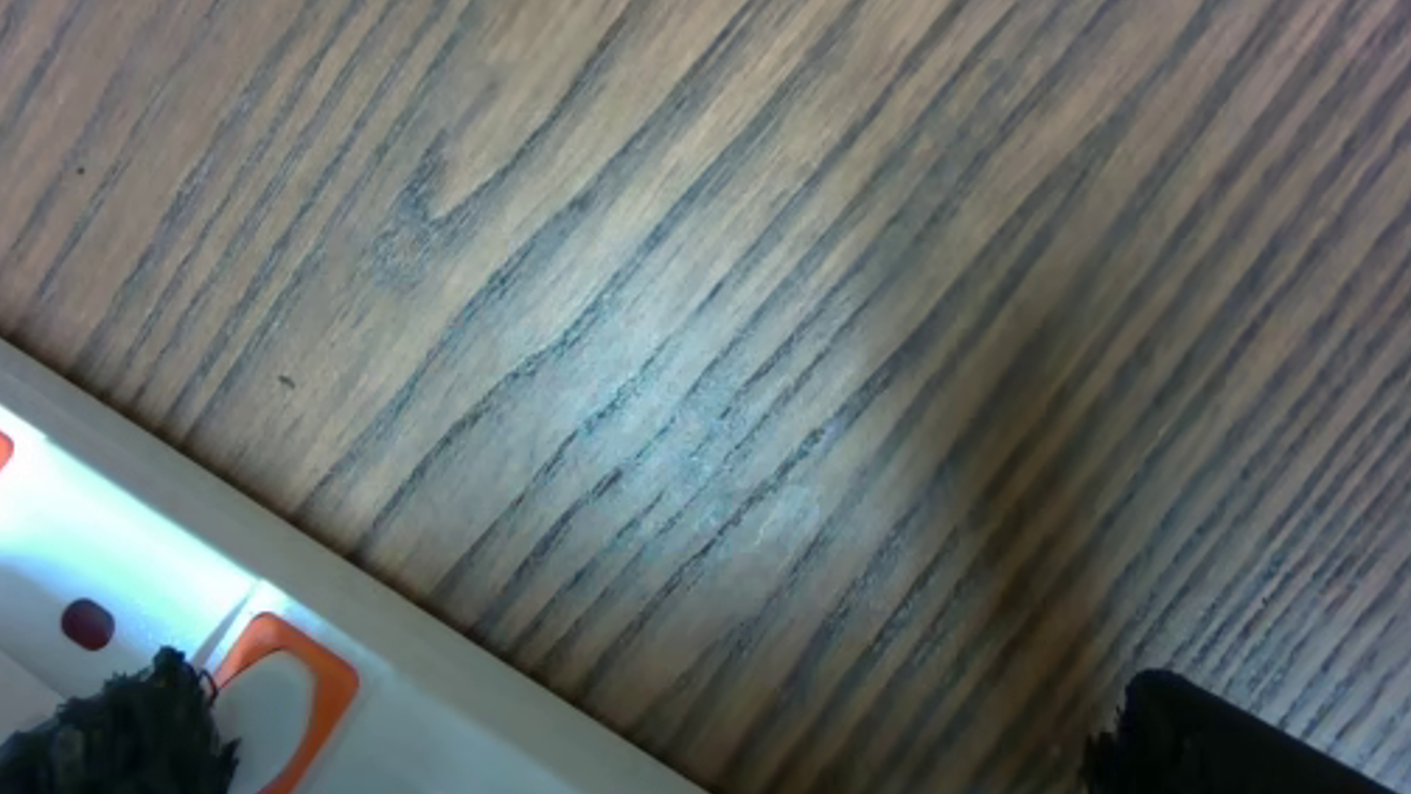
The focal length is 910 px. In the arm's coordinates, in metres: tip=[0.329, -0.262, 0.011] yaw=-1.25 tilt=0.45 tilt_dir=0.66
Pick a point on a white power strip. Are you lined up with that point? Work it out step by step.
White power strip: pixel (467, 786)
Spot straight below the gripper: (705, 652)
Error right in the image ≈ -0.023 m
Error up in the image ≈ -0.009 m
Image right, in the arm's axes = (cos(yaw), sin(yaw)) = (cos(-1.25), sin(-1.25)) = (0.315, -0.949)
Image up, in the arm's axes = (-sin(yaw), cos(yaw)) = (0.949, 0.315)
Move = error right * image right + error up * image up = -0.023 * (0.315, -0.949) + (-0.009) * (0.949, 0.315) = (-0.016, 0.019) m
Goal = tip + move = (0.329, -0.262) + (-0.016, 0.019) = (0.313, -0.243) m
Distance to move = sqrt((-0.016)^2 + 0.019^2) = 0.025 m
Lined up (within 0.02 m)? 0.025 >= 0.02, so no
